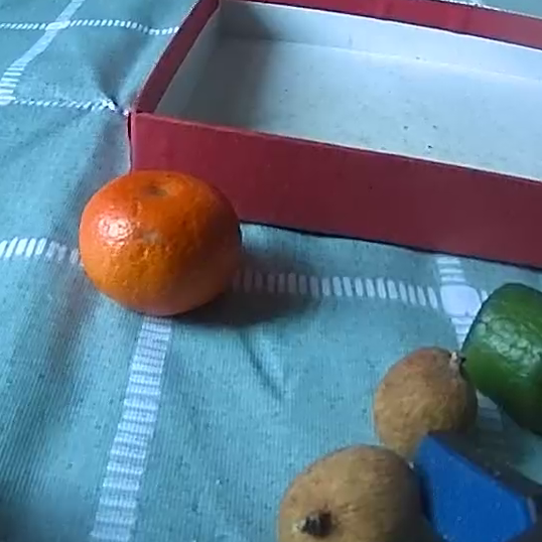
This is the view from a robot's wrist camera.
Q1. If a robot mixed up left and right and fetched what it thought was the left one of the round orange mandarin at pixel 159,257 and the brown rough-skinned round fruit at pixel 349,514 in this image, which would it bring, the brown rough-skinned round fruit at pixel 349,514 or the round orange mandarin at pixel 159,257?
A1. the brown rough-skinned round fruit

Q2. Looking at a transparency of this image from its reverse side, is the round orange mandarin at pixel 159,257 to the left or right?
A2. right

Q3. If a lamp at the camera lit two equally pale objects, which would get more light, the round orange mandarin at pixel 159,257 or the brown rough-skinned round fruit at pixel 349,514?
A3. the brown rough-skinned round fruit

